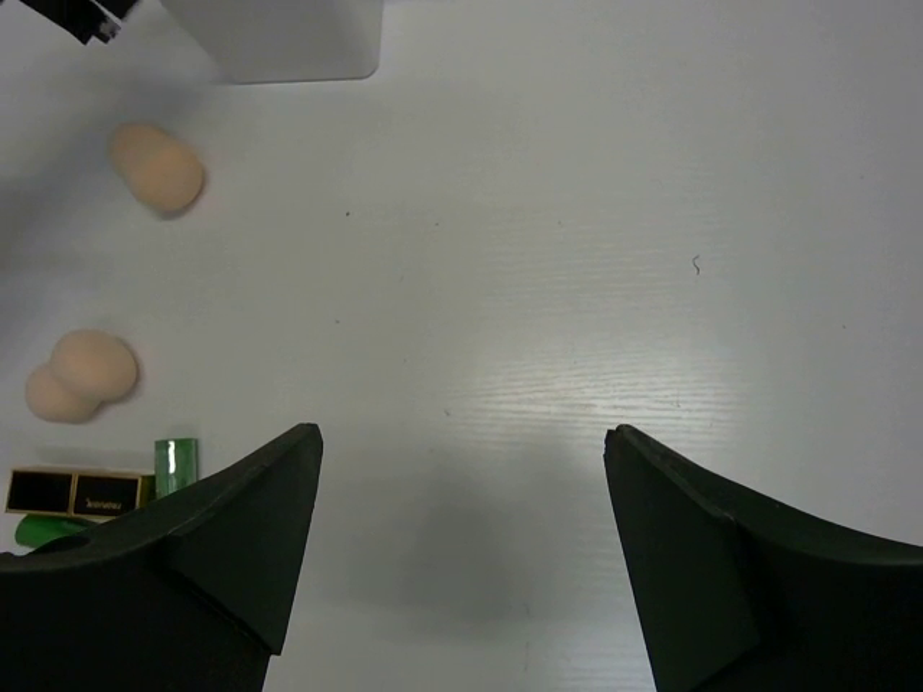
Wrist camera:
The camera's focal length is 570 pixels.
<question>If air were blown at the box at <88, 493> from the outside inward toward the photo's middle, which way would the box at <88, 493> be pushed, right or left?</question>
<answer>right</answer>
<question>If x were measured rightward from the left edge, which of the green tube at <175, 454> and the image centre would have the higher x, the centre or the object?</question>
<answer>the centre</answer>
